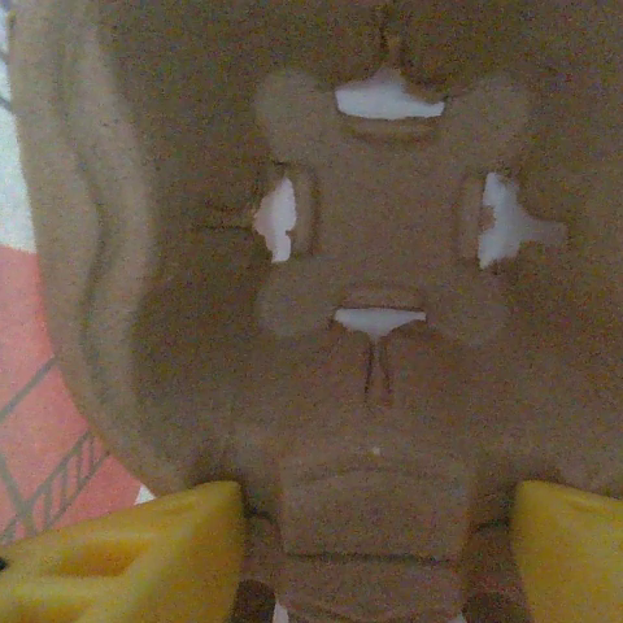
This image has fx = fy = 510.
Figure out the distance from the fingertips to the brown pulp cup carrier at pixel (x=383, y=260). Use centimeters.
approx. 5.1 centimetres
